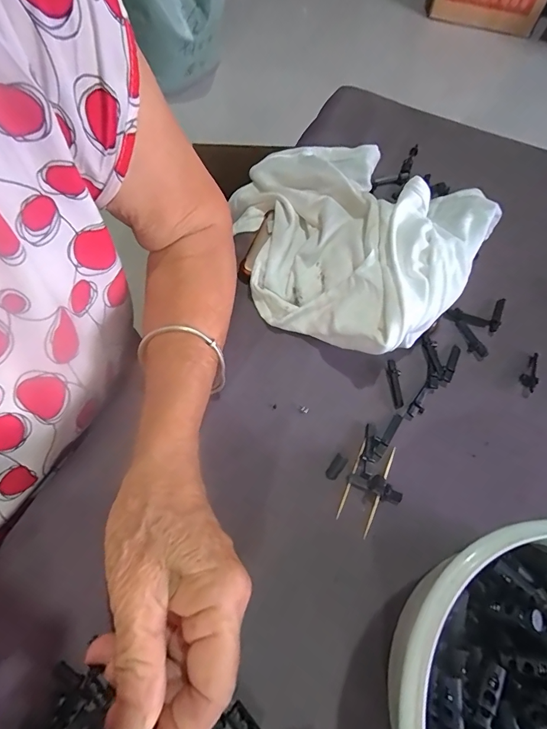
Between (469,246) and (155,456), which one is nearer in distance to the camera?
(155,456)

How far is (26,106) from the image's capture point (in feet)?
0.513

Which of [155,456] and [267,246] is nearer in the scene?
[155,456]

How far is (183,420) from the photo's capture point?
0.221m

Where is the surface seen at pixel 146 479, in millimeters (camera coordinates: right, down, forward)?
(-62, 56, 197)

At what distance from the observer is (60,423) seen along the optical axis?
242mm

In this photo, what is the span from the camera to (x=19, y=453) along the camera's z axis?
0.798 feet

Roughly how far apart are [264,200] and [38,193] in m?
0.212

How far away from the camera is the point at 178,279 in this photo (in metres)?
0.261

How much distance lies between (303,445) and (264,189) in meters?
0.239

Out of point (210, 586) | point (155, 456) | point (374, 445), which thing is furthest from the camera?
point (374, 445)

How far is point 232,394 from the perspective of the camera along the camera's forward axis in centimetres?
28.9

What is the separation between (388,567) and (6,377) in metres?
0.239

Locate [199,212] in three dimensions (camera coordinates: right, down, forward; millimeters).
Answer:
(-50, -104, 266)

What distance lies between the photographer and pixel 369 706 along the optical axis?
0.691 feet

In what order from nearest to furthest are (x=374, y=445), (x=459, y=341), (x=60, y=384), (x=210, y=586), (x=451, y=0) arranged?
1. (x=210, y=586)
2. (x=60, y=384)
3. (x=374, y=445)
4. (x=459, y=341)
5. (x=451, y=0)

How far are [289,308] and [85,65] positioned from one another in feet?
0.615

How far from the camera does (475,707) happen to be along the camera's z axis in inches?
6.73

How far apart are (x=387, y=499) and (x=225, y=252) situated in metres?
0.201

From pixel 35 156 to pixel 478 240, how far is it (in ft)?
0.956

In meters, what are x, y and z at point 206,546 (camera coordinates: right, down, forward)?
(-0.030, 0.083, 0.184)

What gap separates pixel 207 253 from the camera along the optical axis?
0.897 ft

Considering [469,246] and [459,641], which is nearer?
[459,641]
